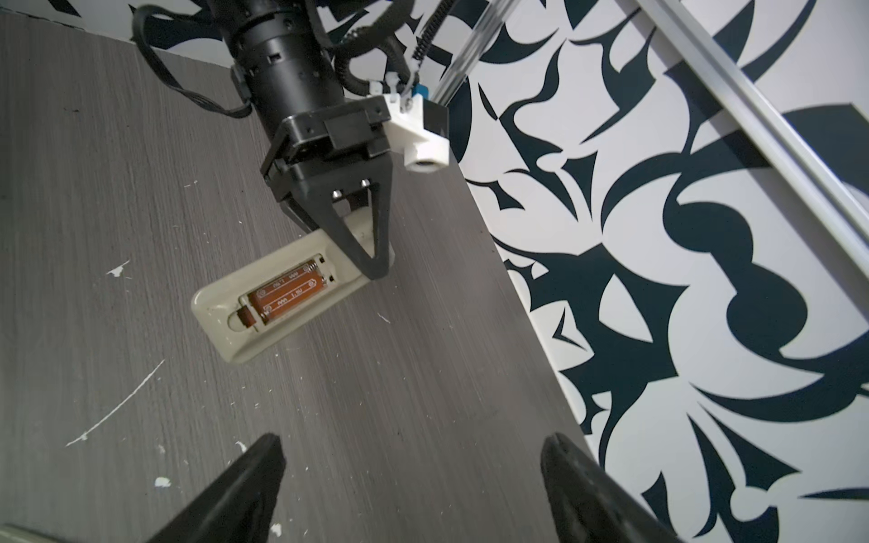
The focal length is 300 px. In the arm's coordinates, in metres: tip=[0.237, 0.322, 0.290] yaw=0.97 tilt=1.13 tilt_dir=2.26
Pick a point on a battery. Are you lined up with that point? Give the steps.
Battery: at (300, 283)
Where the gripper would land if lowered vertically: (263, 479)
Offset right in the picture ≈ -0.030 m (measured in the arm's xy plane; from this camera angle, the point appears right of the landing spot)
Offset up in the picture ≈ 0.097 m
Picture right, in the arm's axes = (cos(yaw), sin(yaw)) = (cos(0.97), sin(0.97)) = (0.565, 0.825)
Picture up, in the arm's axes = (-sin(yaw), cos(yaw)) = (-0.825, 0.565)
Move = offset right · picture right + offset up · picture up = -0.030 · (0.565, 0.825) + 0.097 · (-0.825, 0.565) = (-0.097, 0.030) m
Target = tip + move = (0.237, 0.322) + (-0.097, 0.030) = (0.140, 0.352) m
Length of the move = √((-0.097)² + 0.030²) = 0.102 m
Lined up (within 0.02 m)? 0.102 ≥ 0.02, so no
